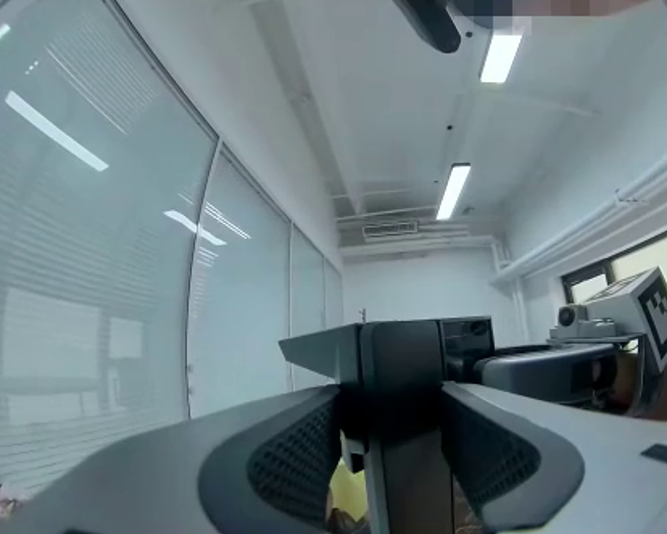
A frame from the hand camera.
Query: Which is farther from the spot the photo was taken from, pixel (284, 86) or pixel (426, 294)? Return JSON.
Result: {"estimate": "pixel (426, 294)"}
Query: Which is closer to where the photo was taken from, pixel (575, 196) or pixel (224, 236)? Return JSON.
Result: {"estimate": "pixel (224, 236)"}
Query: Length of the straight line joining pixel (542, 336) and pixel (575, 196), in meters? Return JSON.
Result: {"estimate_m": 2.26}
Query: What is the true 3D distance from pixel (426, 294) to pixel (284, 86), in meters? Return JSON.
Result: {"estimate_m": 3.51}
